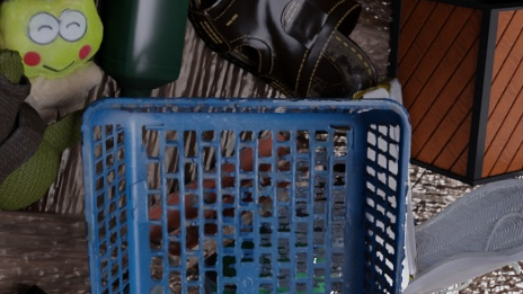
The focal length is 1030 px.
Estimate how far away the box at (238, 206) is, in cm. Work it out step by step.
Edge pixels: (149, 246), (308, 162)
True span: about 17.1 cm
Span in pixels = sqrt((308 - 149)^2 + (246 - 162)^2) = 180 px
Distance from the camera = focal length * true span / span in pixels = 1030 * 17.1 / 180 = 97.8 cm
